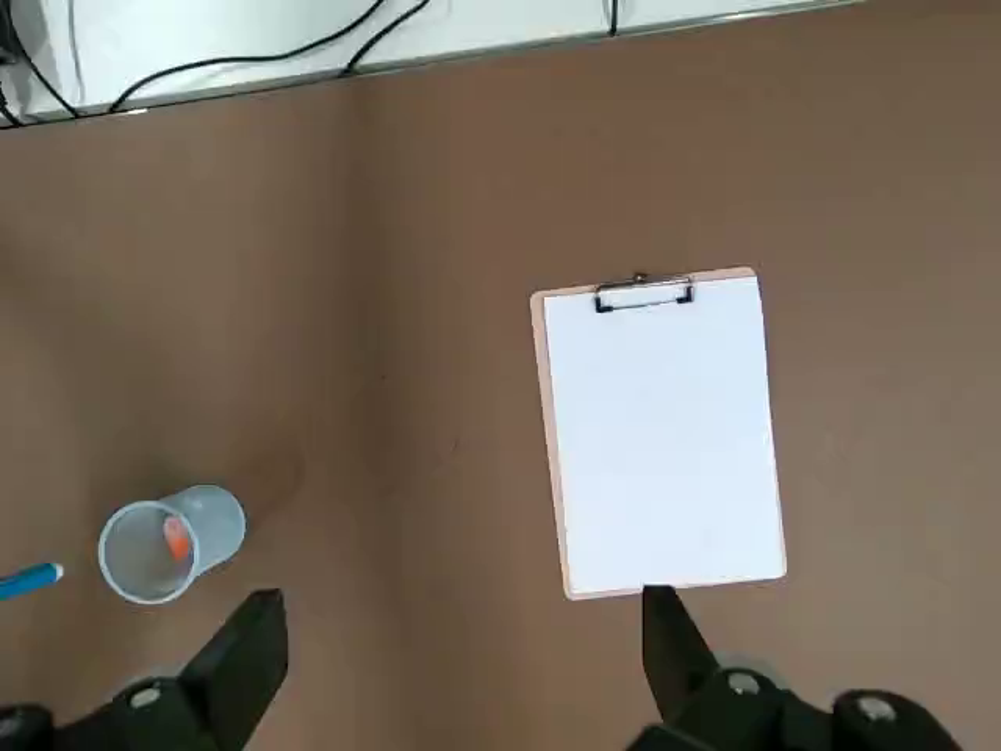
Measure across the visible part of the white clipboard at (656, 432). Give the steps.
Physical size ~ 22.4 cm
Endpoints: (546, 444), (771, 421)
Size in pixels = sqrt((771 - 546)**2 + (444 - 421)**2) = 226 px
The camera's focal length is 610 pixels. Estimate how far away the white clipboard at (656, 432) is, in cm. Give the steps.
Distance from the camera = focal length * physical size / size in pixels = 610 * 22.4 / 226 = 60.5 cm
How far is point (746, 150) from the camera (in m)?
0.59
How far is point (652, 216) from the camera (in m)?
0.60
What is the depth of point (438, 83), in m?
0.60
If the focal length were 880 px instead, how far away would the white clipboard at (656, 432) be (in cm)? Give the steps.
Distance from the camera = focal length * physical size / size in pixels = 880 * 22.4 / 226 = 87.2 cm
